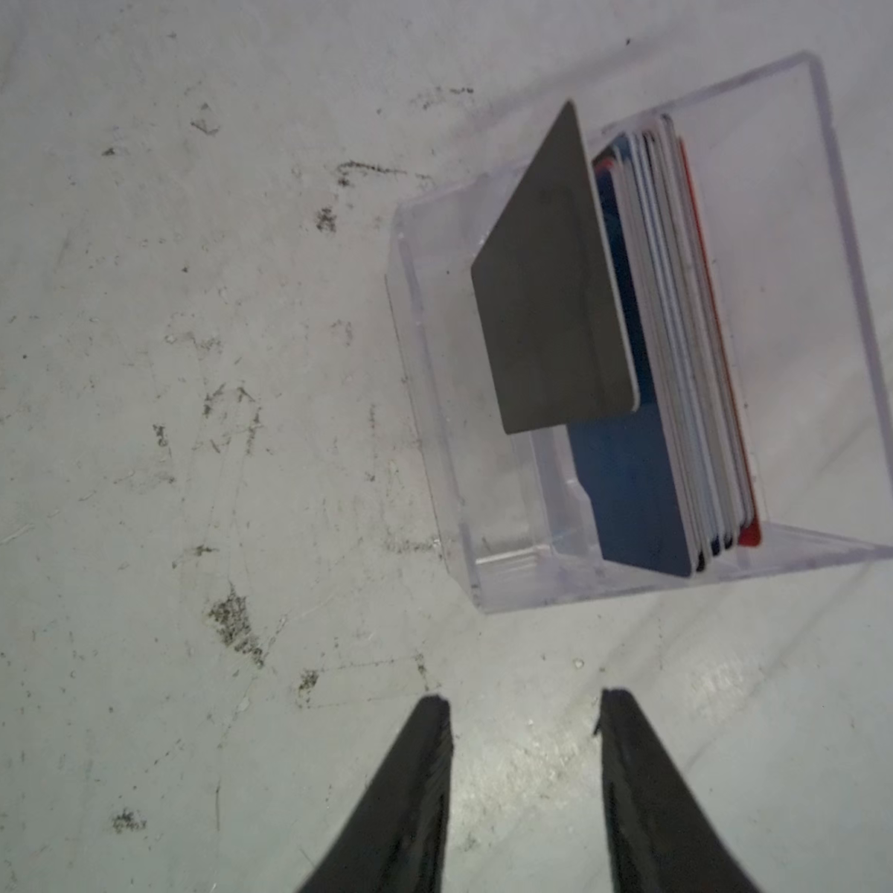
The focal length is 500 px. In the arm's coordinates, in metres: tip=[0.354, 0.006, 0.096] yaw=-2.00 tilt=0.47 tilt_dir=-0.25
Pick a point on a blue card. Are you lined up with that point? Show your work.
Blue card: pixel (634, 495)
Spot straight below the gripper: (543, 591)
Gap right in the picture ≈ 0.024 m
Gap up in the picture ≈ 0.037 m
Picture right, in the arm's axes = (cos(yaw), sin(yaw)) = (cos(-2.00), sin(-2.00)) = (-0.416, -0.909)
Picture up, in the arm's axes = (-sin(yaw), cos(yaw)) = (0.909, -0.416)
Move = gap right × picture right + gap up × picture up = 0.024 × (-0.416, -0.909) + 0.037 × (0.909, -0.416) = (0.024, -0.037) m
Goal = tip + move = (0.354, 0.006) + (0.024, -0.037) = (0.378, -0.031) m
Distance to move = √(0.024² + (-0.037)²) = 0.044 m
Lined up (within 0.02 m)? 0.044 ≥ 0.02, so no
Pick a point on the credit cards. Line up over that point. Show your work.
Credit cards: pixel (673, 348)
Spot straight below the gripper: (543, 591)
Gap right in the picture ≈ 0.030 m
Gap up in the picture ≈ 0.067 m
Picture right, in the arm's axes = (cos(yaw), sin(yaw)) = (cos(-2.00), sin(-2.00)) = (-0.416, -0.909)
Picture up, in the arm's axes = (-sin(yaw), cos(yaw)) = (0.909, -0.416)
Move = gap right × picture right + gap up × picture up = 0.030 × (-0.416, -0.909) + 0.067 × (0.909, -0.416) = (0.048, -0.055) m
Goal = tip + move = (0.354, 0.006) + (0.048, -0.055) = (0.402, -0.049) m
Distance to move = √(0.048² + (-0.055)²) = 0.073 m
Lined up before moving (within 0.02 m)? 0.073 ≥ 0.02, so no
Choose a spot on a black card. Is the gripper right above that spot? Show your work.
Black card: pixel (550, 285)
Spot straight below the gripper: (543, 591)
Gap right in the picture ≈ 0.005 m
Gap up in the picture ≈ 0.081 m
Picture right, in the arm's axes = (cos(yaw), sin(yaw)) = (cos(-2.00), sin(-2.00)) = (-0.416, -0.909)
Picture up, in the arm's axes = (-sin(yaw), cos(yaw)) = (0.909, -0.416)
Move = gap right × picture right + gap up × picture up = 0.005 × (-0.416, -0.909) + 0.081 × (0.909, -0.416) = (0.072, -0.038) m
Goal = tip + move = (0.354, 0.006) + (0.072, -0.038) = (0.426, -0.032) m
Distance to move = √(0.072² + (-0.038)²) = 0.081 m
Lined up (within 0.02 m)? 0.081 ≥ 0.02, so no
